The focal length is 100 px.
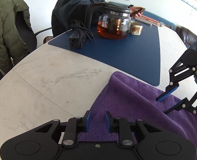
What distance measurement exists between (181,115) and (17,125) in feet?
1.167

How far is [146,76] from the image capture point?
0.795 ft

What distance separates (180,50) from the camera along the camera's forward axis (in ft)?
1.460

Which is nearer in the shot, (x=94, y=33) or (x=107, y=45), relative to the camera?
(x=107, y=45)

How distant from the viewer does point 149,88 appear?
21.3 cm

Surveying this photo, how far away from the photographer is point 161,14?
1748 mm

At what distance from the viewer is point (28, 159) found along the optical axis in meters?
0.032

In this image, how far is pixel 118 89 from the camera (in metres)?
0.195

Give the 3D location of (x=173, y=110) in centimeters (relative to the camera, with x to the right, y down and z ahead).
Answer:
(17.4, 6.5, 17.7)

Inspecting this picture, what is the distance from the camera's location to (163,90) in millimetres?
216

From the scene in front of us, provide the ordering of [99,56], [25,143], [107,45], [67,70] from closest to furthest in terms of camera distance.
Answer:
1. [25,143]
2. [67,70]
3. [99,56]
4. [107,45]

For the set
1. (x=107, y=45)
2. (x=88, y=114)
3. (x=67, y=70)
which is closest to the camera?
(x=88, y=114)

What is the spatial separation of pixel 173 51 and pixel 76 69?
48.6 cm

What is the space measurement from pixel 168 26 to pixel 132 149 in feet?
7.584

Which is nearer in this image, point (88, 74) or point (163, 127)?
point (163, 127)

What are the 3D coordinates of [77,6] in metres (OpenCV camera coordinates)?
(-0.105, -0.373, 0.399)

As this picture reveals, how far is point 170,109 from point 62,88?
8.95 inches

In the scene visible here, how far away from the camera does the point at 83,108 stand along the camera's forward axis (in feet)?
0.567

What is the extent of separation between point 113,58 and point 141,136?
0.774 feet

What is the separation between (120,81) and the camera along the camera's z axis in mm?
205

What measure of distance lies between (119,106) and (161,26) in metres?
1.105

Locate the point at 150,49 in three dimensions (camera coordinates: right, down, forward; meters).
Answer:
(0.203, -0.123, 0.350)

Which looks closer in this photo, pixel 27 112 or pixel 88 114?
pixel 88 114
